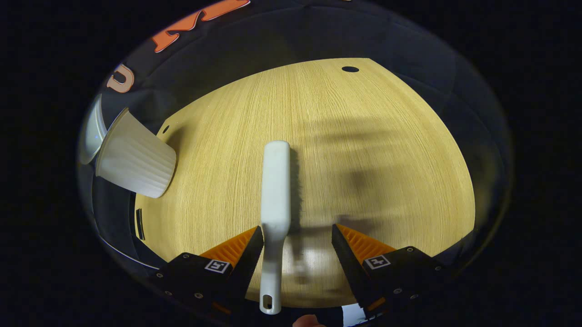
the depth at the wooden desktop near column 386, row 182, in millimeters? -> 162
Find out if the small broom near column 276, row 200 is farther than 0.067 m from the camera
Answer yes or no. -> Yes
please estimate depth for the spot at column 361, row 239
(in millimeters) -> 101
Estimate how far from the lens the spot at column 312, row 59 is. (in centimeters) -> 36
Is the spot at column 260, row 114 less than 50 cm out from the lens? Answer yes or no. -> Yes
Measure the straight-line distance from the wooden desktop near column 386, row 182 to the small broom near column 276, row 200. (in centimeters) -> 14
